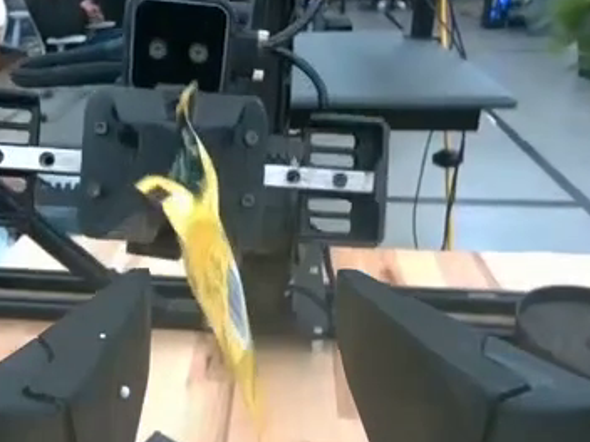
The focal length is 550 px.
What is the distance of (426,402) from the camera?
0.08m

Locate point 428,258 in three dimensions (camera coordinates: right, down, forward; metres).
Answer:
(0.162, 0.047, 0.725)

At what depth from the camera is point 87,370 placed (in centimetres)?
6.1

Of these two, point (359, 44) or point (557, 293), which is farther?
point (359, 44)

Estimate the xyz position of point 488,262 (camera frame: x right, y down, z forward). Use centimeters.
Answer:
(23.4, 5.0, 72.7)

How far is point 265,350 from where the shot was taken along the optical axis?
0.56 m

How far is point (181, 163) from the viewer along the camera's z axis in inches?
5.78

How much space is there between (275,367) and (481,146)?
3217mm

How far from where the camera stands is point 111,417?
2.76 inches

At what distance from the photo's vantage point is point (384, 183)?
244 millimetres

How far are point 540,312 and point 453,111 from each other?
0.46m

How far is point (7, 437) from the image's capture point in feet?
0.13

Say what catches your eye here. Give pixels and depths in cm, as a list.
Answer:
- sachet [217, 272]: 11.7 cm

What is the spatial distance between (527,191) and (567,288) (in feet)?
8.51

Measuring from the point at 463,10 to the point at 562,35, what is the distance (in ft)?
21.65

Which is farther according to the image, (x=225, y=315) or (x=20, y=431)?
(x=225, y=315)

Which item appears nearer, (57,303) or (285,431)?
(285,431)

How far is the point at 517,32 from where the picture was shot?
5.94m
